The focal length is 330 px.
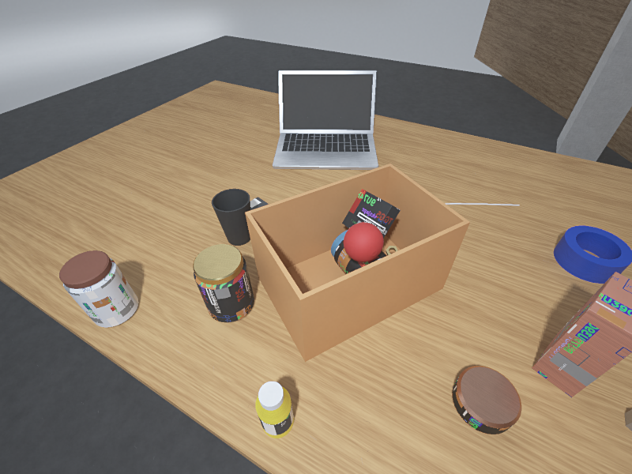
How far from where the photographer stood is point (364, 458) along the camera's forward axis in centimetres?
44.3

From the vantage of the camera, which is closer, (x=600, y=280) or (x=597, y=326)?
(x=597, y=326)

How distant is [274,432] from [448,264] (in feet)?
1.257

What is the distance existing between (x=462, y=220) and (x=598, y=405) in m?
0.330

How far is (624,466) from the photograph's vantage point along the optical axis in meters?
0.433

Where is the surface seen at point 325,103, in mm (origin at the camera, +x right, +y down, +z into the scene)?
(31, -425, 1058)

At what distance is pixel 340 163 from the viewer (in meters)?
0.947

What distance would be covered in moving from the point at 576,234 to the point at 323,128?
0.732 metres

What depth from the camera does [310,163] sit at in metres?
0.952

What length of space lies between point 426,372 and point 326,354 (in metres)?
0.159

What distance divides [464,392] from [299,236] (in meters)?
0.367

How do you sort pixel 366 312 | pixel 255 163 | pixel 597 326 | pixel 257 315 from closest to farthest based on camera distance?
pixel 597 326 < pixel 366 312 < pixel 257 315 < pixel 255 163

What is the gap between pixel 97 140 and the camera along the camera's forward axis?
1093mm

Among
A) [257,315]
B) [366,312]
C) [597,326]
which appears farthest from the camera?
[257,315]

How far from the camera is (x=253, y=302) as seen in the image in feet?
2.021

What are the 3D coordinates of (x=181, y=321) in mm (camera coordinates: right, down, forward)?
(-241, 151, 598)

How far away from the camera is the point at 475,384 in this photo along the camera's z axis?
1.563 ft

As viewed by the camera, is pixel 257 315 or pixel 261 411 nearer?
pixel 261 411

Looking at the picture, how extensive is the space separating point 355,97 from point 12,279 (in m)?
0.979

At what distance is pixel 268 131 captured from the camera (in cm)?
112.2

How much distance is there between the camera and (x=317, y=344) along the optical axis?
52.1cm

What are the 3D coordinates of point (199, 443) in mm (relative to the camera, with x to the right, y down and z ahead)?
(-443, 785, 1268)

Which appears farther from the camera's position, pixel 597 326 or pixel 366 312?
pixel 366 312
